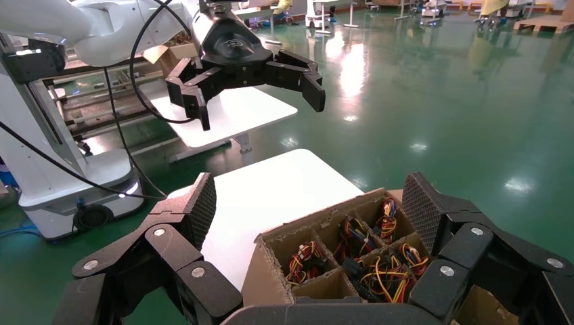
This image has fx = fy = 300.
Q1. distance camera the white tabletop at pixel (x=271, y=196)
A1. 0.960 meters

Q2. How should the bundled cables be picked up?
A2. Gently, without snagging or pulling them.

Q3. Distance, pixel (x=46, y=294) to the white tabletop at pixel (x=271, y=196)?
A3. 1.444 meters

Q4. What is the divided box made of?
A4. It seems to be made of cardboard.

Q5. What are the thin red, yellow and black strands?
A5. Wires

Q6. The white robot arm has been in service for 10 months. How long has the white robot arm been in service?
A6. 10 months

